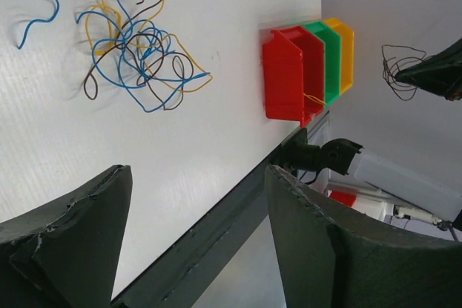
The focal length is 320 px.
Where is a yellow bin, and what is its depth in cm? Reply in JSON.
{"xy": [334, 26], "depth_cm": 79.3}
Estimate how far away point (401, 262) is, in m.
0.048
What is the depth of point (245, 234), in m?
0.634
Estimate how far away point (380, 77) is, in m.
0.874
